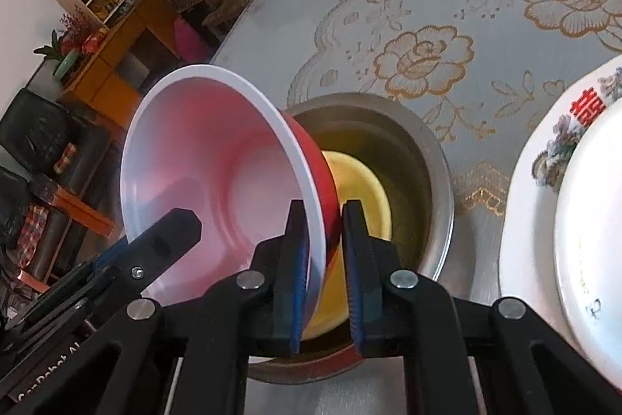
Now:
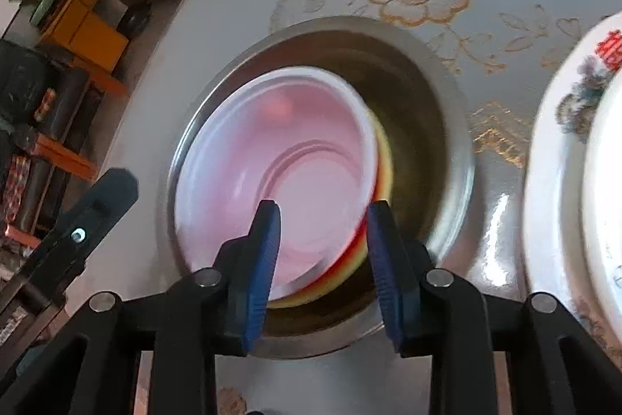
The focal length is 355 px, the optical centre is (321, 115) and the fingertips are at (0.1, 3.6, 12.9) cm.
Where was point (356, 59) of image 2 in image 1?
[361, 130]
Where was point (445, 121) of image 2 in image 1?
[432, 181]
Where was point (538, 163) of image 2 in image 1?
[514, 215]
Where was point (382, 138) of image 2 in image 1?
[383, 198]
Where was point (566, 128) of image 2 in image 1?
[542, 181]
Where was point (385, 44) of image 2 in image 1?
[383, 115]
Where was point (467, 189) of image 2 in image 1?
[449, 239]
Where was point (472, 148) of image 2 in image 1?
[456, 203]
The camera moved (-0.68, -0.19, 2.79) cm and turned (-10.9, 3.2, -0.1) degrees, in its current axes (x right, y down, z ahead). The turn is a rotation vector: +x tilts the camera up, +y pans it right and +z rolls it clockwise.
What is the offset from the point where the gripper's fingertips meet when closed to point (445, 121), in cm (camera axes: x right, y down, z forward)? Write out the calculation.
Match in image 1: (432, 181)
Lens distortion: small
With the camera's turn undone = (432, 181) rotated by (10.9, -3.2, 0.1) degrees = (409, 112)
Shift in x = 409 − 445 = -36 px
Pixels from centre = 409 − 321 = 88 px
Depth = (focal length × move right − pixels from centre × move ahead) ÷ shift = (355 × (-0.68) − 88 × 2.79) ÷ (-36) = (-241.4 − 245.52) ÷ (-36) = -486.92 ÷ (-36) = 13.5 cm
Right of the camera ≈ 4.9 cm
Down from the camera ≈ 0.3 cm
Offset = (right, down, depth) − fingertips = (4.9, 0.3, 13.5) − (0.1, 3.6, 12.9) = (4.8, -3.3, 0.6) cm
Between the fingers? no
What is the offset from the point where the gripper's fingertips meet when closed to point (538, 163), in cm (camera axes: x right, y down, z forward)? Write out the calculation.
Match in image 1: (514, 215)
Lens distortion: significant, but it mostly cancels in the depth
With the camera's turn undone = (514, 215) rotated by (10.9, -3.2, 0.1) degrees = (483, 144)
Shift in x = 483 − 538 = -55 px
Pixels from centre = 483 − 321 = 162 px
Depth = (focal length × move right − pixels from centre × move ahead) ÷ shift = (355 × (-0.68) − 162 × 2.79) ÷ (-55) = (-241.4 − 451.98) ÷ (-55) = -693.38 ÷ (-55) = 12.6 cm
Right of the camera ≈ 9.0 cm
Down from the camera ≈ 2.0 cm
Offset = (right, down, depth) − fingertips = (9.0, 2.0, 12.6) − (0.1, 3.6, 12.9) = (8.9, -1.6, -0.3) cm
Between the fingers? no
